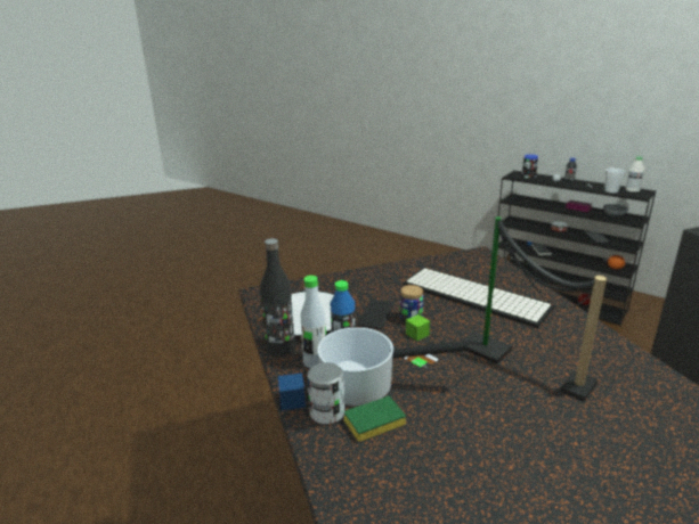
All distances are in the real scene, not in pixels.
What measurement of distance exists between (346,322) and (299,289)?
1.240 ft

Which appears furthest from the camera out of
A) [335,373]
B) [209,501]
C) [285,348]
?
[209,501]

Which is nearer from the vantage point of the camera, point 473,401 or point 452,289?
point 473,401

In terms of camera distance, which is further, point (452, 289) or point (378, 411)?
point (452, 289)

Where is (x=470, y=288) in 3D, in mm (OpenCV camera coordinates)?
(372, 83, 1580)

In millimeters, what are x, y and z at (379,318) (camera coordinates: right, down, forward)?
(84, 160, 1451)

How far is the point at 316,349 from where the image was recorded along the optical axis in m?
1.24

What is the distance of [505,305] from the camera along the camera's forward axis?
58.30 inches

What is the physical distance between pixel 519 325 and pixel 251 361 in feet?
5.17

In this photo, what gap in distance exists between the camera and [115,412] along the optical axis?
229.6cm

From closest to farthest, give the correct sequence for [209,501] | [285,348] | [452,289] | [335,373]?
1. [335,373]
2. [285,348]
3. [452,289]
4. [209,501]

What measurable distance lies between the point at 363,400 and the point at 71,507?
4.504 ft

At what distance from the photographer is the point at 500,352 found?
1278 millimetres

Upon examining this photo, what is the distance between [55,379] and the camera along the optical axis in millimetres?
2521

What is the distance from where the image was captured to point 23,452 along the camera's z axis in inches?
82.46

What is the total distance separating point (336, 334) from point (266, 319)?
18.3cm

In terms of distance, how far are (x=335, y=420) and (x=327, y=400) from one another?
61mm

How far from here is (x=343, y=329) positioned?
1242 mm

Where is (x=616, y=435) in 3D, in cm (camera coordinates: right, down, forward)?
(53.8, 35.1, 103.6)

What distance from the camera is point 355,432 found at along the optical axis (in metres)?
1.04

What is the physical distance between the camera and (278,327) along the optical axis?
127.6cm

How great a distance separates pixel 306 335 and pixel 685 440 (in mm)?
819
